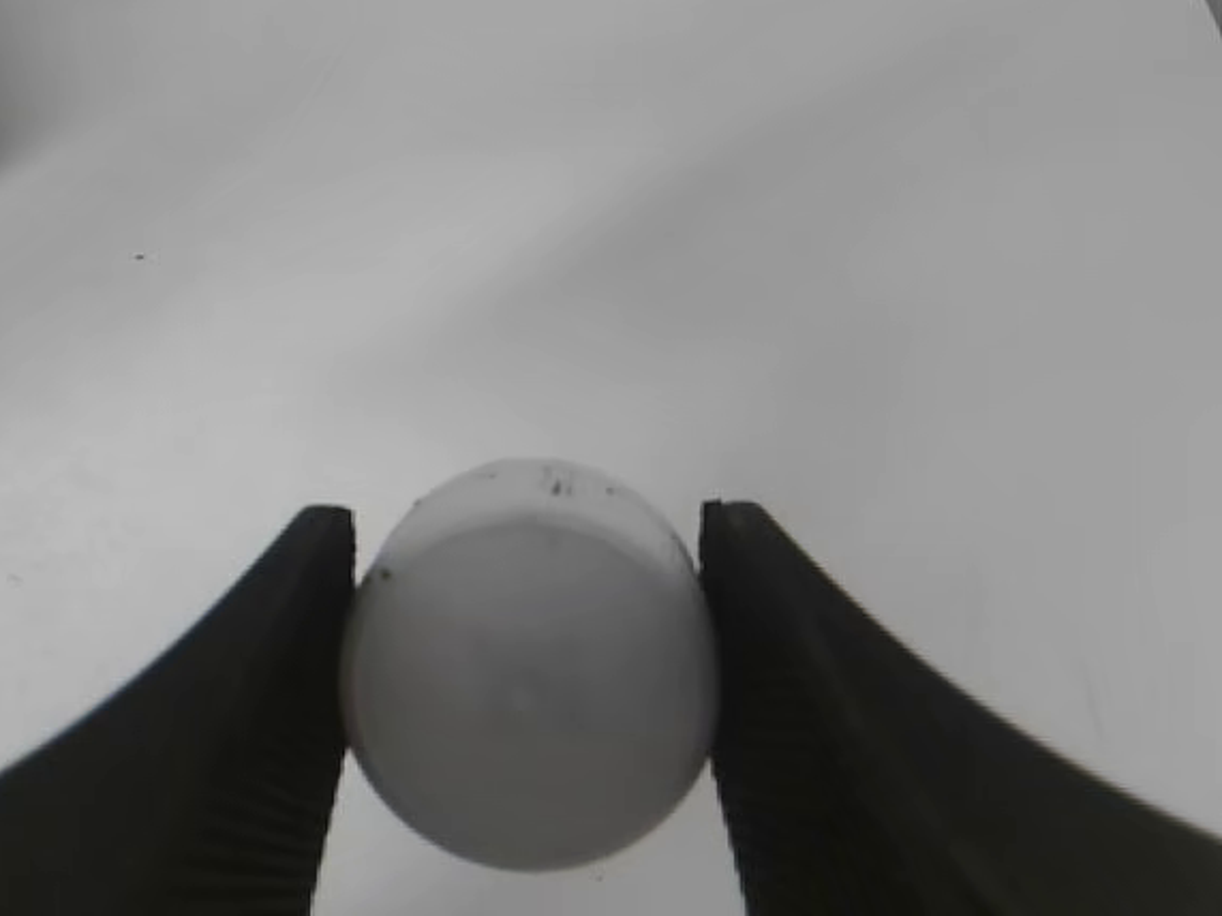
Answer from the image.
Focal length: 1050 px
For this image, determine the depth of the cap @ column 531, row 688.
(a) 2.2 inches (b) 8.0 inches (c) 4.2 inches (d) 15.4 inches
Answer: (c) 4.2 inches
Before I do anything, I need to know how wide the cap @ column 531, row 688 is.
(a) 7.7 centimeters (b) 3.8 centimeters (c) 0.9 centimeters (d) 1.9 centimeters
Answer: (b) 3.8 centimeters
